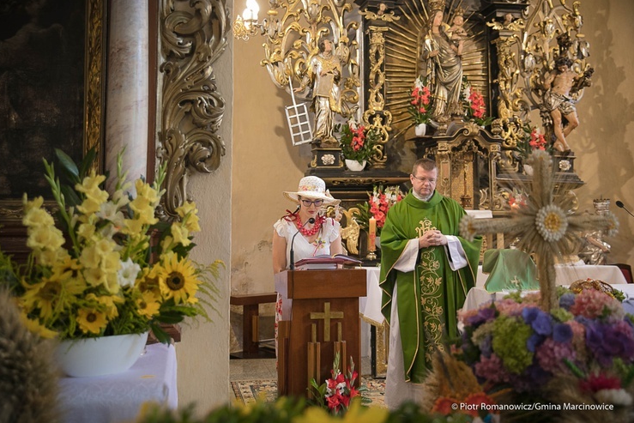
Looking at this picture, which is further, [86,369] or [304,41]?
[304,41]

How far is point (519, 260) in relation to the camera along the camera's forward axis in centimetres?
225

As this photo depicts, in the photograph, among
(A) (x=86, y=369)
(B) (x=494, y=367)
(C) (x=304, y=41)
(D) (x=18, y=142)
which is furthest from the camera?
(C) (x=304, y=41)

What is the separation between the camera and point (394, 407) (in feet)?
17.2

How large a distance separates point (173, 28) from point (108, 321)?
199cm

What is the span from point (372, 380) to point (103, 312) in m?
5.30

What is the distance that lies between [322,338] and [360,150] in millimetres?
4511

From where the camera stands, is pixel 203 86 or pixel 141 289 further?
pixel 203 86

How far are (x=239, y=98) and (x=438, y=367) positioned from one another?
8.01 meters

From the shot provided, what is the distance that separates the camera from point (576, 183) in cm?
985

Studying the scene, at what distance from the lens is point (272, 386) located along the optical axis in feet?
22.0

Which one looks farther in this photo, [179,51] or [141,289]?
[179,51]

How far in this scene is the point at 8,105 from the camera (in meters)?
3.29

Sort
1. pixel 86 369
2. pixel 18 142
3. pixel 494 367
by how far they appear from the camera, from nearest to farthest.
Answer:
1. pixel 494 367
2. pixel 86 369
3. pixel 18 142

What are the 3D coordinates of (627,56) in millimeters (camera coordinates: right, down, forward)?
(5108, -2554, 11347)

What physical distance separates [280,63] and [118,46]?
18.9 ft

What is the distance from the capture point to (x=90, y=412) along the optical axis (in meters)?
2.05

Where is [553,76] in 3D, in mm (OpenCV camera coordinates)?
(3411, -1940, 9937)

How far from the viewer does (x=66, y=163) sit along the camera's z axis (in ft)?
7.56

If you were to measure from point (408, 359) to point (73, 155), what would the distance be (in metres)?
3.10

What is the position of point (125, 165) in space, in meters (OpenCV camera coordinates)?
(-0.90, -0.22, 3.23)

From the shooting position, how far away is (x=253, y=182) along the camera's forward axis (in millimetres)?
9616

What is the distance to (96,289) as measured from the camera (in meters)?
2.13
